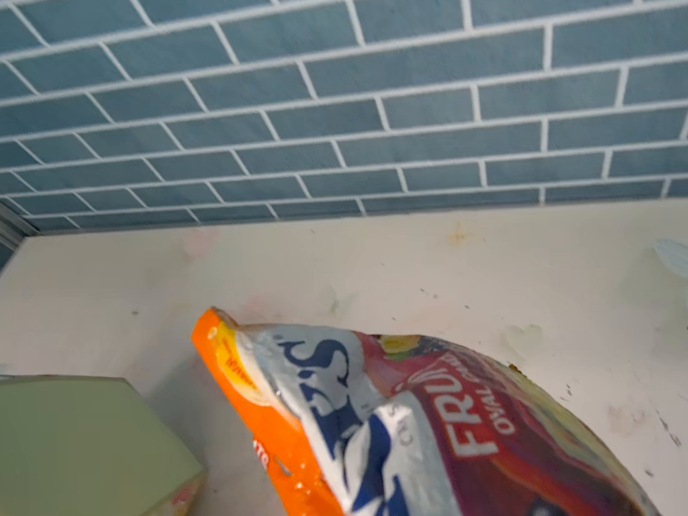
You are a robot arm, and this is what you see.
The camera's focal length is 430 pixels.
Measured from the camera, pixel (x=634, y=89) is 350 mm away.
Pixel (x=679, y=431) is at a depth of 278 mm.
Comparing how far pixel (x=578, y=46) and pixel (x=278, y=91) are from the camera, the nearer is pixel (x=578, y=46).
